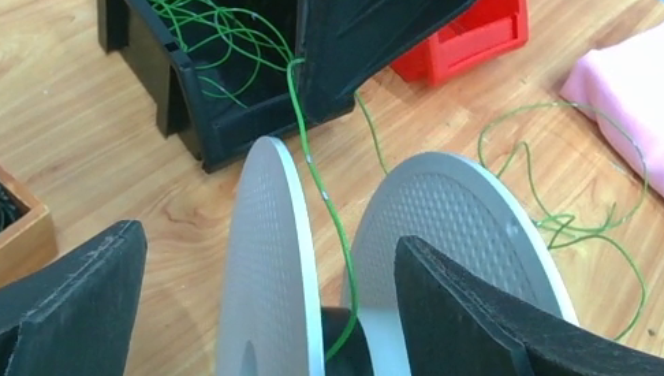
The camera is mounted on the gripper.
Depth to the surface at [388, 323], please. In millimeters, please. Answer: The depth is 205 millimeters.
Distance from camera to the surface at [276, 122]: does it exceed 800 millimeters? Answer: No
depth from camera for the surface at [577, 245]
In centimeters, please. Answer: 43.4 centimeters from the camera.
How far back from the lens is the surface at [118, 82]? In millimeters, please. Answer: Close to 408 millimeters.
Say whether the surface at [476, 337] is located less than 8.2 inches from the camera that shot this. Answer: Yes
